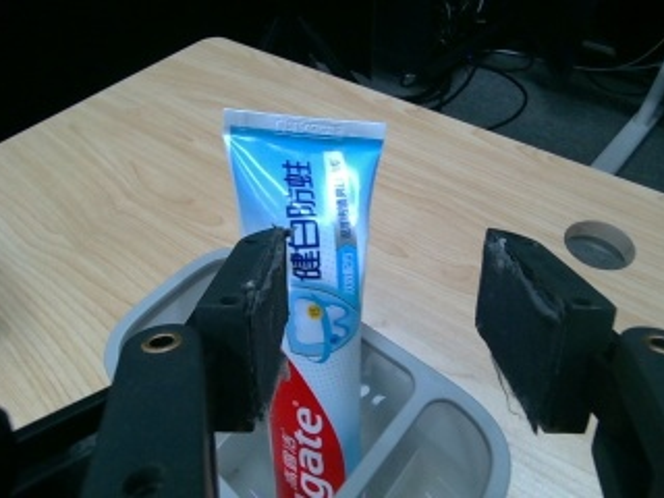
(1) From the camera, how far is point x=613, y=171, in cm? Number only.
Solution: 124.4
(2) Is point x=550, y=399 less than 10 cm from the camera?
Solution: Yes
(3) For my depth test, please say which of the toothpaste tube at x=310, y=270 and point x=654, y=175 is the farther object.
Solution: point x=654, y=175
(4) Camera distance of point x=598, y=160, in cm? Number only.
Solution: 127.6
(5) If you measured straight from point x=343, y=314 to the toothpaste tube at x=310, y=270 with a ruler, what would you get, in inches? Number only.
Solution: 0.7
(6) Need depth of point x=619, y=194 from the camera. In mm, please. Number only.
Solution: 359
